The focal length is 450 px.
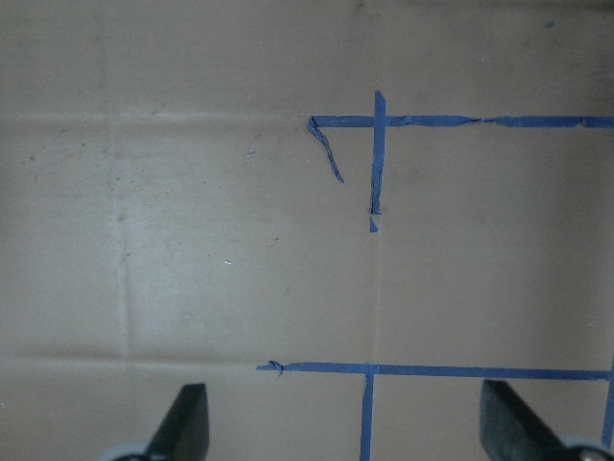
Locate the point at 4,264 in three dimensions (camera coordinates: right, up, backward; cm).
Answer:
(-30.4, -3.4, -44.9)

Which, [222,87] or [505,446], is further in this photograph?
[222,87]

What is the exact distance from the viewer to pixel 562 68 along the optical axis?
1.272ft

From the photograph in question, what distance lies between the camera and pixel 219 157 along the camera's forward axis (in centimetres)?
41.8

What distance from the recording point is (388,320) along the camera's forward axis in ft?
1.432

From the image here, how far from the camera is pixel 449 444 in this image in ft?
1.498

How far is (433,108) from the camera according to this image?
0.400 m

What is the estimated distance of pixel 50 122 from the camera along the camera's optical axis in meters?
0.421

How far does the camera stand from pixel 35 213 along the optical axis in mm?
438

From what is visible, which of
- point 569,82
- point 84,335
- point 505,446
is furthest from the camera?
point 84,335

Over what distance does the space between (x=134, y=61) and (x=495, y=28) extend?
321mm

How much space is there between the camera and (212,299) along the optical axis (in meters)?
0.443

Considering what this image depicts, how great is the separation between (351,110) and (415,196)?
98mm

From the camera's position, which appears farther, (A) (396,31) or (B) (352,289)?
(B) (352,289)

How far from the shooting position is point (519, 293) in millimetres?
425

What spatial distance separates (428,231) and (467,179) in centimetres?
5.8

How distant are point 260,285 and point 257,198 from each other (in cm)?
8.6

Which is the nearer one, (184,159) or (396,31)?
(396,31)

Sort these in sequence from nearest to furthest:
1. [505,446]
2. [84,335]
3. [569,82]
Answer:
[505,446] → [569,82] → [84,335]

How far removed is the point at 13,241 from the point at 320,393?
1.120ft

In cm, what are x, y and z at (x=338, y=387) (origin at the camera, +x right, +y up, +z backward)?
(3.2, -15.8, -45.2)

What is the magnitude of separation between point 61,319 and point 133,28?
0.961 ft

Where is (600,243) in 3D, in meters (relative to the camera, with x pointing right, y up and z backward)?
(0.271, -0.012, -0.412)
